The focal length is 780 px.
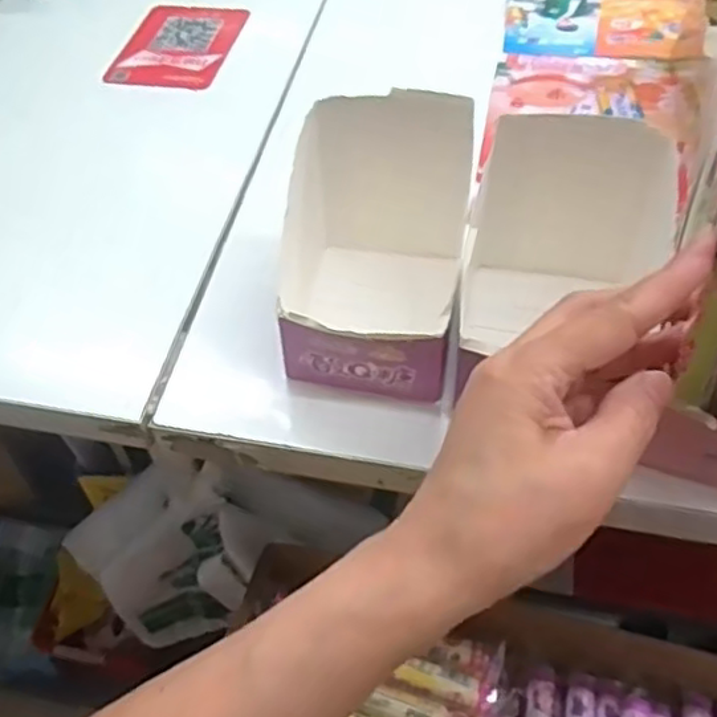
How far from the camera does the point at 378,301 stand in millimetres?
456

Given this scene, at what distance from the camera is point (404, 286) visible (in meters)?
0.468

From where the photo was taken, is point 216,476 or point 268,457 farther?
point 216,476

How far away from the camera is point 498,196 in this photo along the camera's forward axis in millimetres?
408

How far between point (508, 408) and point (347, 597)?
3.23 inches

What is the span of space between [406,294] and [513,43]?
0.262m

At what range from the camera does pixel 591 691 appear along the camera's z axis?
0.530m

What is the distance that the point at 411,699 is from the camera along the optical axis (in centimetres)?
49.5

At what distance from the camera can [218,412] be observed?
423mm

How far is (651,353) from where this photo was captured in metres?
0.325

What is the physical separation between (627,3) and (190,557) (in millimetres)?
580

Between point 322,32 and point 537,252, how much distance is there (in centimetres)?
31.0

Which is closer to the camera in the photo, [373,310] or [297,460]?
[297,460]

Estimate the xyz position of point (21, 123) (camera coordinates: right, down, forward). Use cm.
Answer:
(-26.2, -18.3, 58.2)

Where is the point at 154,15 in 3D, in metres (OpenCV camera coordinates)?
(-0.178, -0.300, 0.654)

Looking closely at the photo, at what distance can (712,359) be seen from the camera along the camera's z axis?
1.006 ft

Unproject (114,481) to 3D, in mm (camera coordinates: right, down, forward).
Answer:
(-207, 104, 653)

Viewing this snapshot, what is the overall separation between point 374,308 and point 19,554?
889 millimetres

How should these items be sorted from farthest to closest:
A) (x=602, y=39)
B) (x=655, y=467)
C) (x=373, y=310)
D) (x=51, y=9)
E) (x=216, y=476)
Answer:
(x=51, y=9)
(x=602, y=39)
(x=216, y=476)
(x=373, y=310)
(x=655, y=467)

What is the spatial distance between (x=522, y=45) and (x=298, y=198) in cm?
29.5

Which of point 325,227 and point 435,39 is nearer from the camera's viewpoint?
point 325,227

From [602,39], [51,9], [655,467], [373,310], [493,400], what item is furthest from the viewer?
[51,9]

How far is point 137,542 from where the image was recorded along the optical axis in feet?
2.001
